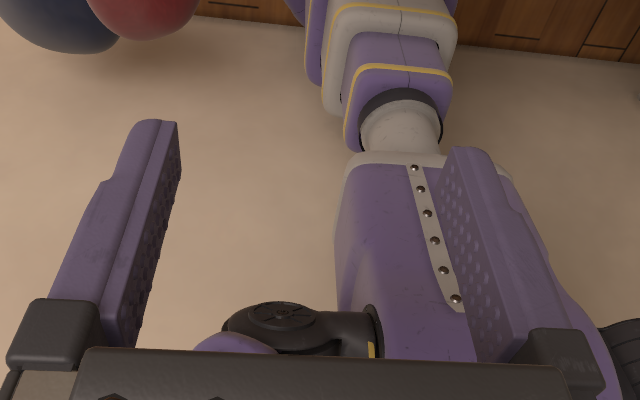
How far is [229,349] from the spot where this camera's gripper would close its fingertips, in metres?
0.248

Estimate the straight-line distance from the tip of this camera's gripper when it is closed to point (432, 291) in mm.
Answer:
300

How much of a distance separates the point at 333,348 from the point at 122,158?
0.967 feet

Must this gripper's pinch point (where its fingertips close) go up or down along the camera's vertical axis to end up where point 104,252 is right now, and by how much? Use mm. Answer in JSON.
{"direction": "down", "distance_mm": 21}

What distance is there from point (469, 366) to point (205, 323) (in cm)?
71.2

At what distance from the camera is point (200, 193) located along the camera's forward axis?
3.029 ft

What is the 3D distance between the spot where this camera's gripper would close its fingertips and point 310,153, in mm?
919

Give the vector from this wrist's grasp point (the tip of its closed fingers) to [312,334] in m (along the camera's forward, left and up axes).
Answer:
(0.239, 0.004, -0.112)

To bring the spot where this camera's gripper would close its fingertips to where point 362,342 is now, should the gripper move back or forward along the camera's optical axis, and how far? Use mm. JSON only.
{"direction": "forward", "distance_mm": 244}

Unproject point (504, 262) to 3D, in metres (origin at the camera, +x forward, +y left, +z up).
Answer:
(0.101, -0.038, -0.013)

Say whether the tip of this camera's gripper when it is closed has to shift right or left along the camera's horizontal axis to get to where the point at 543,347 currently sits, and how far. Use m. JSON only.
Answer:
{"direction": "right", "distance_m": 0.040}

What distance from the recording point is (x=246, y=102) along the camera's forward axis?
1144 mm

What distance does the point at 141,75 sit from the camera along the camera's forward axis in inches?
45.95

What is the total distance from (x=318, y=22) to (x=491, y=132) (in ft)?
1.740

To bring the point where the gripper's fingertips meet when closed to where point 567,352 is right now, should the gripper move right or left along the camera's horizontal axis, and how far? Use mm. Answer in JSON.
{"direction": "right", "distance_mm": 44}

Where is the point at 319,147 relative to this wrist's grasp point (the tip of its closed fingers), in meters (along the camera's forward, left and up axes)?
(0.932, 0.000, 0.102)

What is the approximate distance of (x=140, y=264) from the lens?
0.095 meters

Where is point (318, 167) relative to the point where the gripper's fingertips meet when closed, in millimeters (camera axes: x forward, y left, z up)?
(887, 2, 56)

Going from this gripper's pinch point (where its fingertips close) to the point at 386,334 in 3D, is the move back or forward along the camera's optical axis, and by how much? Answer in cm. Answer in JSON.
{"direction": "forward", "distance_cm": 23.5}

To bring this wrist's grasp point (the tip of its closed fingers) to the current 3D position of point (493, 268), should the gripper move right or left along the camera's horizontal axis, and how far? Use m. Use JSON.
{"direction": "right", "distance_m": 0.037}
